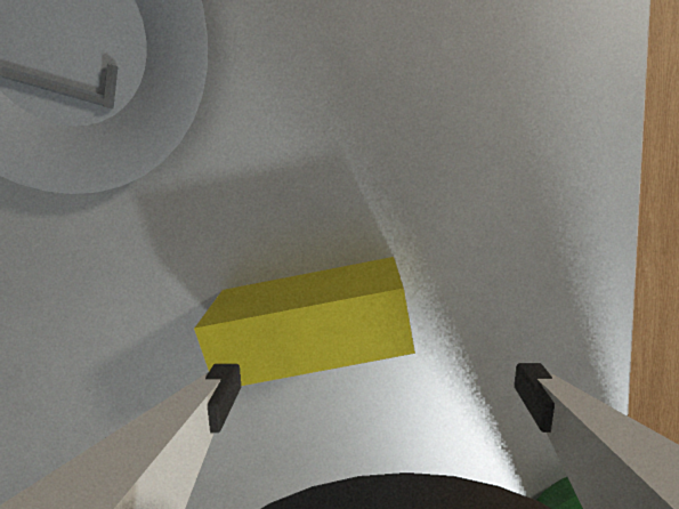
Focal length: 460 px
Is the closest approach of the TCP's axis to the block within 2 cm?
Answer: No
Is the plate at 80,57 positioned to the left or right of the gripper in this frame?
Answer: Left
Is the robot's tool lined up with pixel 539,285, allowing 5 cm of error?
Answer: No
